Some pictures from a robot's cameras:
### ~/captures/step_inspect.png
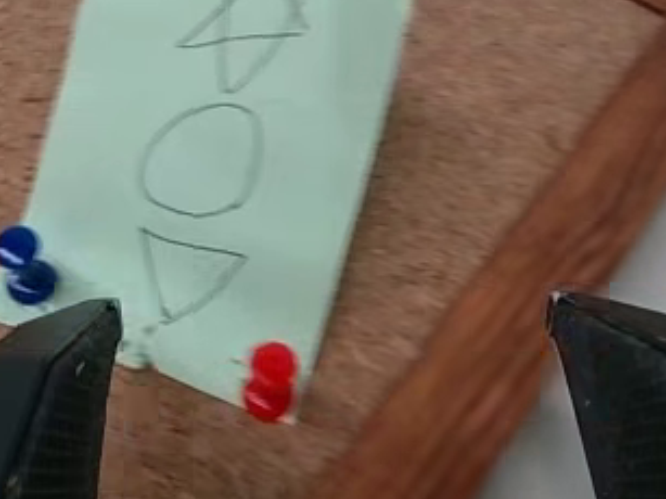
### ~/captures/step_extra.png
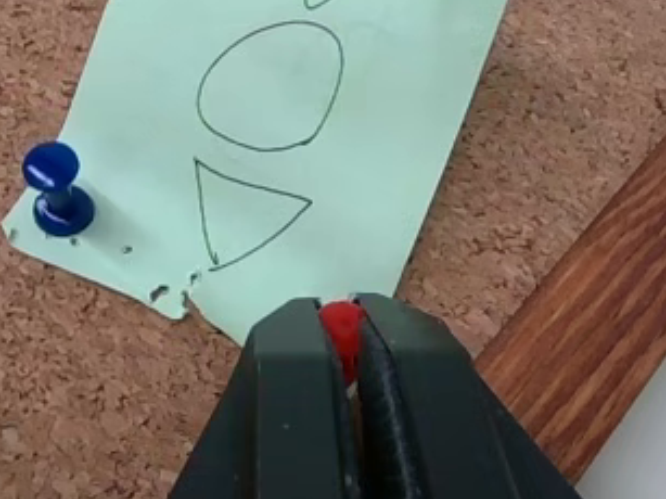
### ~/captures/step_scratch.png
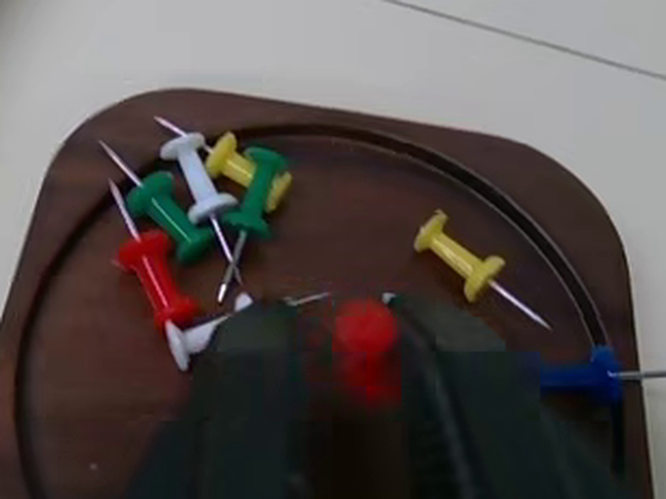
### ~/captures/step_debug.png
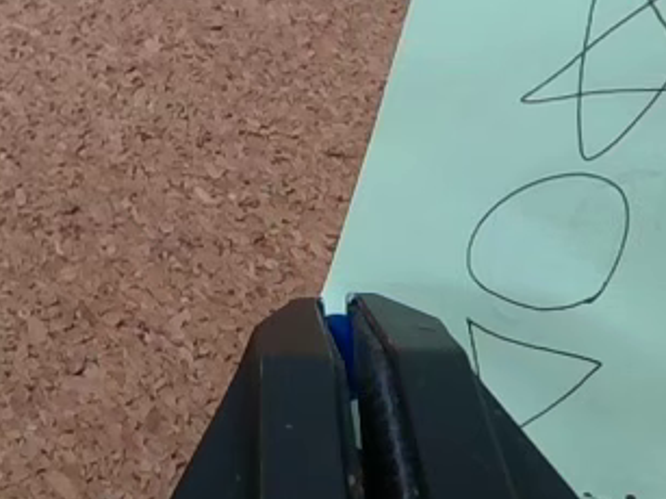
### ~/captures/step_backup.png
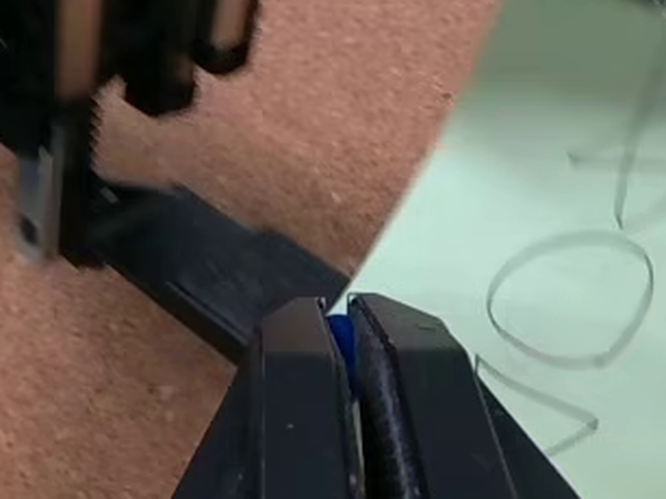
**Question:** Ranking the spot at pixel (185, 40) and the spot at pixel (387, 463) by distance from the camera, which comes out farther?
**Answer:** The spot at pixel (185, 40).

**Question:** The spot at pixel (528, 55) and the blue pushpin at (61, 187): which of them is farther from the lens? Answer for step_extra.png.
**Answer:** The spot at pixel (528, 55).

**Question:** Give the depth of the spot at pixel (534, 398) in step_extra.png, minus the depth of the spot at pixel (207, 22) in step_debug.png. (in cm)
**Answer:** -3.8 centimeters.

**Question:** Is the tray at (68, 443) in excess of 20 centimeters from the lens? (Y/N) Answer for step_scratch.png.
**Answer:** N.

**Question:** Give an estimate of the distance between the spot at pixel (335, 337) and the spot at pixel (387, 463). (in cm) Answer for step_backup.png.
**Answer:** Around 2.1 centimeters.

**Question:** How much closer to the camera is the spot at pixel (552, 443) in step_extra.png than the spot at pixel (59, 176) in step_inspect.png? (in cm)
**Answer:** 2.9 centimeters.

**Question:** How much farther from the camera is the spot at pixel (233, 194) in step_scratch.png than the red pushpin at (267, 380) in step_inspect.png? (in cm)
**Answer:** 2.0 centimeters.

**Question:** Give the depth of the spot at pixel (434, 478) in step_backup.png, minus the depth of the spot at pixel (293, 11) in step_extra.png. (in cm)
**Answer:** -5.0 centimeters.

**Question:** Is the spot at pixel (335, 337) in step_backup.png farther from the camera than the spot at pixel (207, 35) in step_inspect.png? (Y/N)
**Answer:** N.

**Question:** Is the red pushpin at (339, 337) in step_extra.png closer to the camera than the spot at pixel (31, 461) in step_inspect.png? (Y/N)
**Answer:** N.

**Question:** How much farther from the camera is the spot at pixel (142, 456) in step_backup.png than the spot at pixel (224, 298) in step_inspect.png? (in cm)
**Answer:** 6.6 centimeters.

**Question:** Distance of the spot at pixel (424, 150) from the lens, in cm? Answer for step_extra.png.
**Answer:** Around 11.9 centimeters.

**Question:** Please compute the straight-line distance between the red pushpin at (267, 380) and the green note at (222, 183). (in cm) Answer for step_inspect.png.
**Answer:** Around 3.6 centimeters.

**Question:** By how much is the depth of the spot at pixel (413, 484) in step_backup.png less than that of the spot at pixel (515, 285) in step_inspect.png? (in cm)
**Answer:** 7.0 centimeters.

